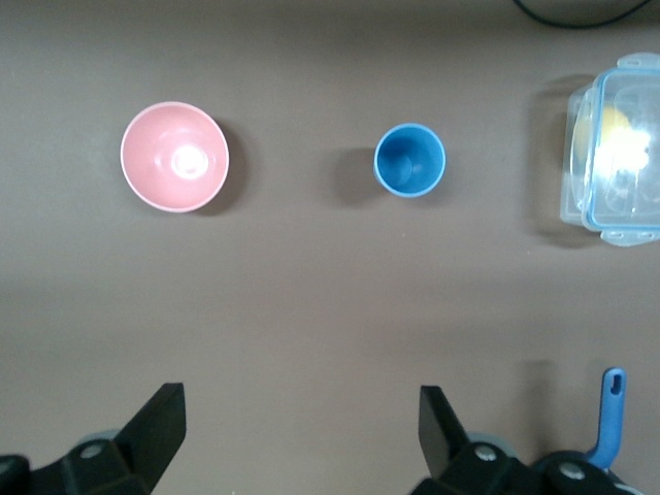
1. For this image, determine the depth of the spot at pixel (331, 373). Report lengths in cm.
60.2
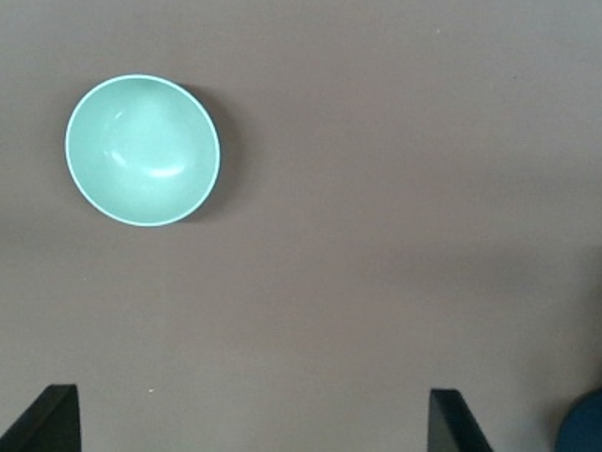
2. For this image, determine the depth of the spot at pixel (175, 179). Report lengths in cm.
57.0
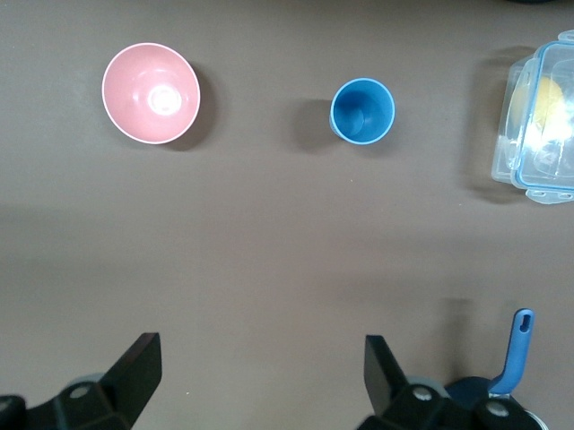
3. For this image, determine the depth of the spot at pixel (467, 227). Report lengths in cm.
59.3
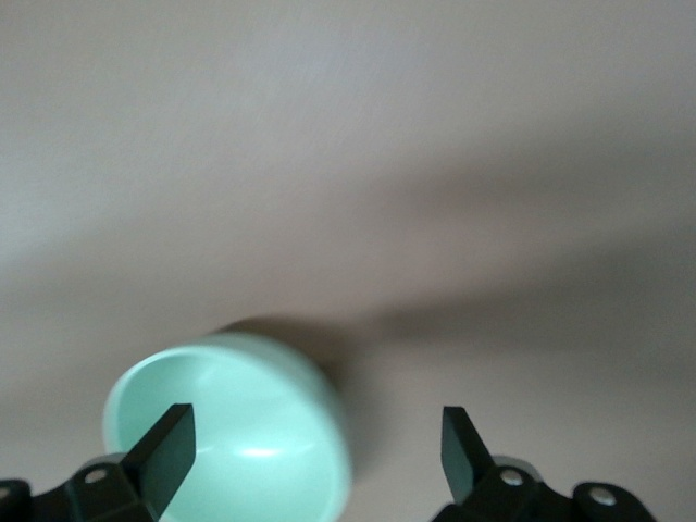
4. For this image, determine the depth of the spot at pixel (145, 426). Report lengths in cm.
23.8
